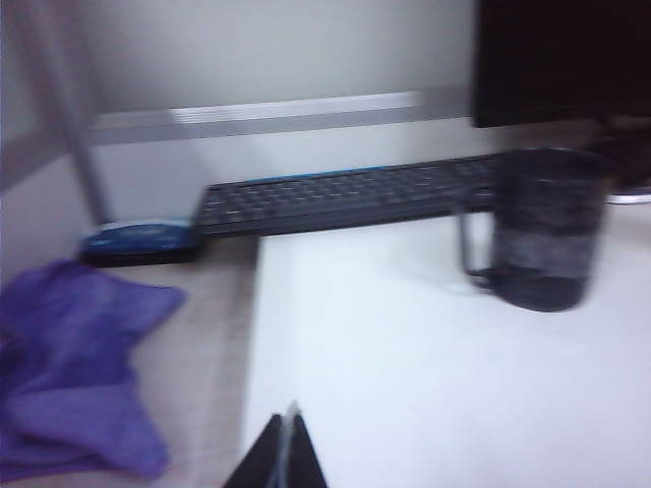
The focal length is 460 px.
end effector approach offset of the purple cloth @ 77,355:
19.5 cm
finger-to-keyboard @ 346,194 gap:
41.6 cm
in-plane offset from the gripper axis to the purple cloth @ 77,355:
18.3 cm left / 15.9 cm down
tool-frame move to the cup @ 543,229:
14.5 cm right / 5.9 cm down / 20.9 cm forward
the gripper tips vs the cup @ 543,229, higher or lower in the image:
lower
